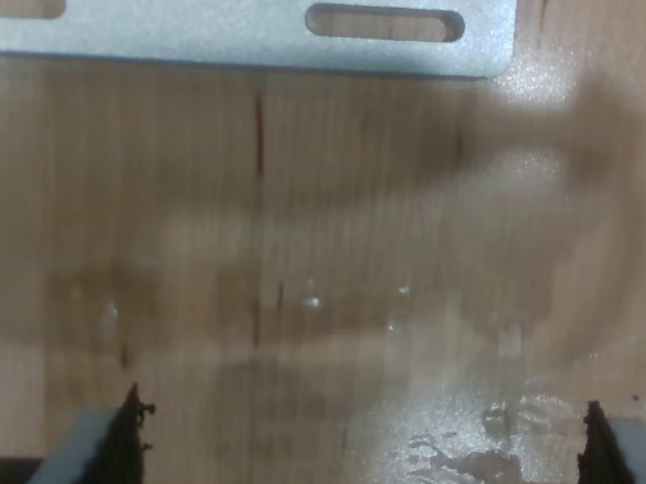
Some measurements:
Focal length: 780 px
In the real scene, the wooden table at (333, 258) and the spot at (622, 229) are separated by 62mm, point to point.
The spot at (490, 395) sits 168mm from the camera.
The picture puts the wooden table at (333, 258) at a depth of 161mm.
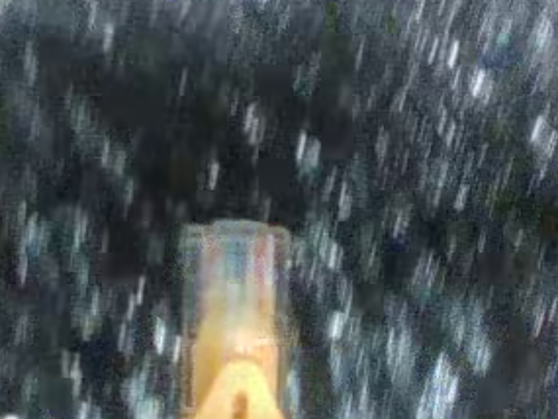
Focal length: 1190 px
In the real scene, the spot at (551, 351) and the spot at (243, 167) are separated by 60mm, point to point.
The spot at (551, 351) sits 193mm from the camera.
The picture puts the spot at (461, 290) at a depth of 186mm.
